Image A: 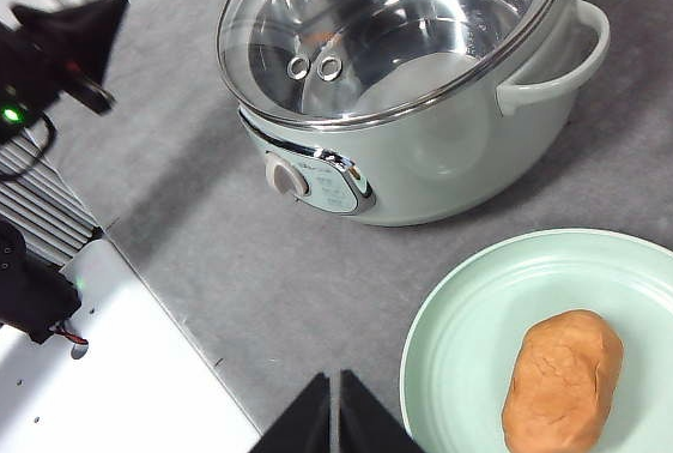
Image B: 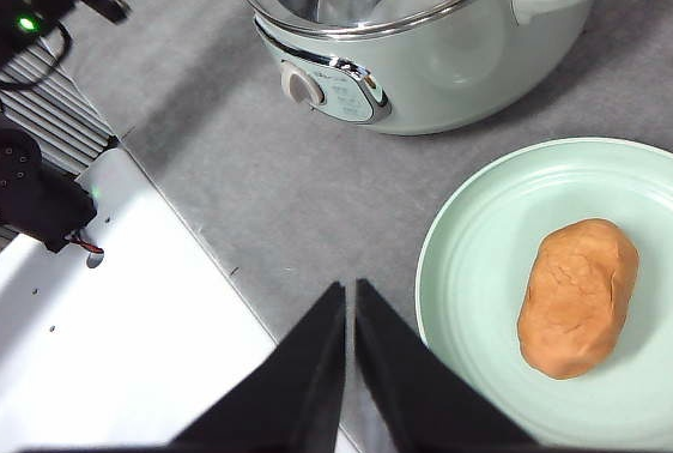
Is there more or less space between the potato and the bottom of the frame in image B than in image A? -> More.
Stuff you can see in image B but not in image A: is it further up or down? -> Down.
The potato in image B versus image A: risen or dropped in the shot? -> Risen.
